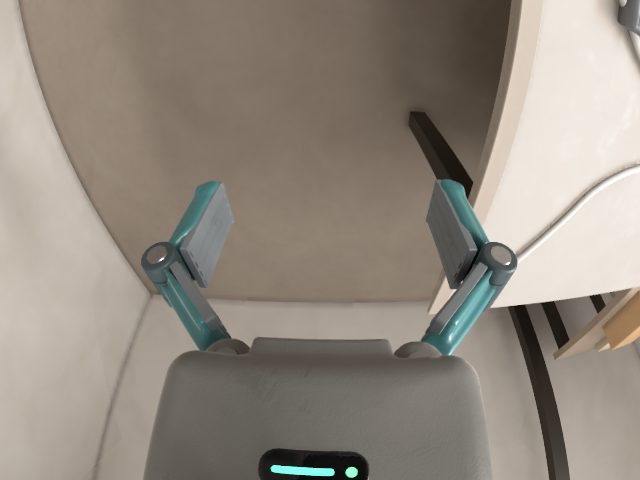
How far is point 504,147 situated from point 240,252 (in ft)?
4.73

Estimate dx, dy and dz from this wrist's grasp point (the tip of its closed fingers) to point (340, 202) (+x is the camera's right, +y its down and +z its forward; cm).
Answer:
(8.8, -14.8, 116.8)

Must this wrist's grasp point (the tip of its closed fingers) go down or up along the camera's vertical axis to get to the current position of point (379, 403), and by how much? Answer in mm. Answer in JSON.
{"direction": "down", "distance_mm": 50}

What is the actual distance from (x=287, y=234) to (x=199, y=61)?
0.90 metres

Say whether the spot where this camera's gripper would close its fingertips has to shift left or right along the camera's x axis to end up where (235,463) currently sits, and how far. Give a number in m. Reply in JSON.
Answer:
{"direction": "left", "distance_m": 0.019}

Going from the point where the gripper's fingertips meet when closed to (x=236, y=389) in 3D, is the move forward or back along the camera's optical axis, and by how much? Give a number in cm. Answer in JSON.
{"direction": "back", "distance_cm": 8.4}

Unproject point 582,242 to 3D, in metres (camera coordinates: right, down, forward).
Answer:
(0.509, 0.005, 0.408)

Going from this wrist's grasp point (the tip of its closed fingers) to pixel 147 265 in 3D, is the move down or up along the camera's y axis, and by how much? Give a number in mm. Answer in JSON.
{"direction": "down", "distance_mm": 29}

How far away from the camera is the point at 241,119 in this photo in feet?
3.38

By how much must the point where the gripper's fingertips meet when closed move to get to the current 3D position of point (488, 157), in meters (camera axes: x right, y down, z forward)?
(0.205, -0.083, 0.177)

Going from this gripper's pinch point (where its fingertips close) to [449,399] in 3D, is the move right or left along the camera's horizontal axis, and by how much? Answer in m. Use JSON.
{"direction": "right", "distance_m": 0.021}

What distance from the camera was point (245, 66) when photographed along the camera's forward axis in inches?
34.68

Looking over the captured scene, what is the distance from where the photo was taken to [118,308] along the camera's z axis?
1.56 metres

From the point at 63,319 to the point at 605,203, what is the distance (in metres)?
2.03

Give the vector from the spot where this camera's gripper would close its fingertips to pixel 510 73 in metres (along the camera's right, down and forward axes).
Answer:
(0.201, -0.160, 0.098)

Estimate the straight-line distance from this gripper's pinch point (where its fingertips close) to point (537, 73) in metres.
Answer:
0.31

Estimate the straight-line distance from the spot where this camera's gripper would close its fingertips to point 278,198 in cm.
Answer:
119.1

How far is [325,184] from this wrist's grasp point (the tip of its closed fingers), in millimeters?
1124

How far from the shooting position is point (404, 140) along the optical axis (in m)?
1.07

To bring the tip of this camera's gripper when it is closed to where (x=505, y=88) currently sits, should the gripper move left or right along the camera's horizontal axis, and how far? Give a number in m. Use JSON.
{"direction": "right", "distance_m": 0.201}
